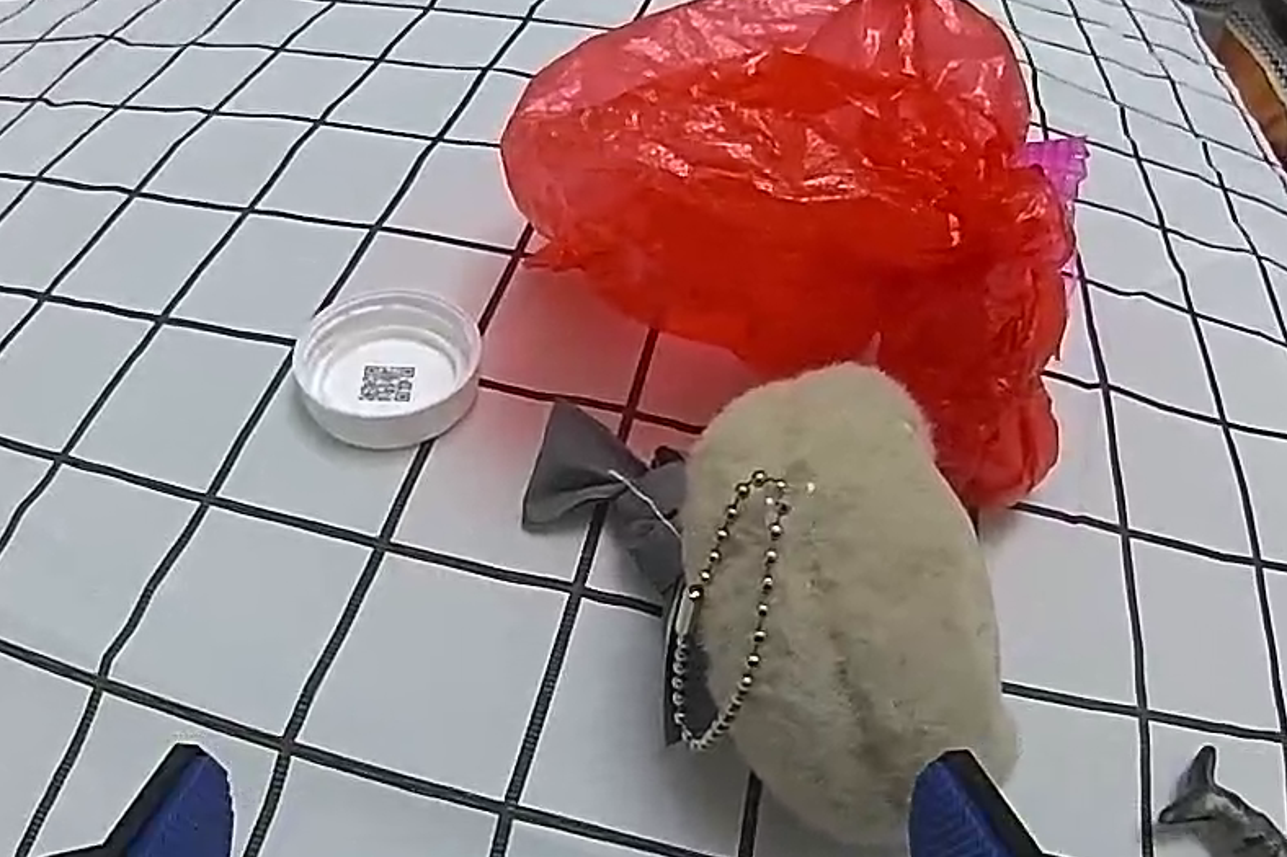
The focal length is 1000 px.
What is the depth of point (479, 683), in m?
0.173
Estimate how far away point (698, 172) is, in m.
0.153
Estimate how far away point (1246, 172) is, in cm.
32.2
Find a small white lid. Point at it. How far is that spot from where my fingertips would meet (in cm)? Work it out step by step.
Where the fingertips would meet: pixel (571, 754), depth ≈ 13.1 cm
Small white lid: pixel (386, 369), depth ≈ 21.9 cm
Ahead = object depth - fingertip depth = 21.9 - 13.1 = 8.8 cm
Right of the fingertips ≈ -4.1 cm
Down from the fingertips ≈ -6.2 cm
Straight-line distance = √(ahead² + right² + down²) = √(8.8² + (-4.1)² + (-6.2)²) = 11.5 cm
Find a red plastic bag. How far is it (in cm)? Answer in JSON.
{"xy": [784, 170], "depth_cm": 15.2}
